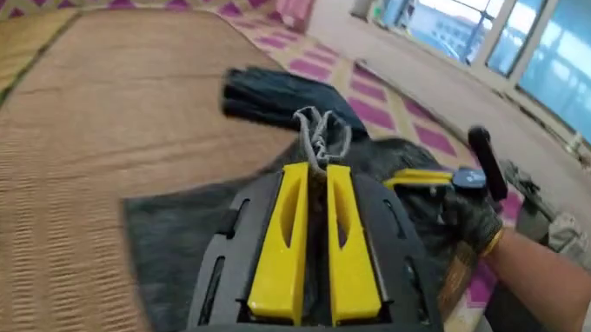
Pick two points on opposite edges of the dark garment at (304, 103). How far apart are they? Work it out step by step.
Actual span: about 35.1 cm
Edge pixels: (223, 88), (357, 114)
Apparent span = sqrt((357 - 223)^2 + (114 - 88)^2) = 136 px
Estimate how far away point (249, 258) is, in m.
0.07
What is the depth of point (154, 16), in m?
1.00
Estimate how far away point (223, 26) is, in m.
1.14
